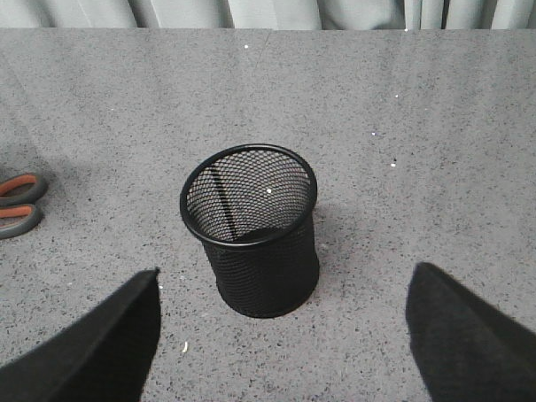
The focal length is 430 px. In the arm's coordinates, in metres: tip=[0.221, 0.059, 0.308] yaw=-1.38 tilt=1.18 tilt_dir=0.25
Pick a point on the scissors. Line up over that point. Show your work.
Scissors: at (14, 206)
Spot straight below the gripper: below the image
Gap right in the image: about -0.279 m
Gap up in the image: about 0.227 m
Image right, in the arm's axes = (cos(yaw), sin(yaw)) = (cos(-1.38), sin(-1.38)) = (0.190, -0.982)
Image up, in the arm's axes = (-sin(yaw), cos(yaw)) = (0.982, 0.190)
Move = gap right * image right + gap up * image up = -0.279 * (0.190, -0.982) + 0.227 * (0.982, 0.190) = (0.170, 0.317) m
Goal = tip + move = (0.221, 0.059) + (0.170, 0.317) = (0.391, 0.376) m
Length of the move = sqrt(0.170^2 + 0.317^2) = 0.360 m
Lined up to begin with (within 0.02 m)? 0.360 >= 0.02, so no
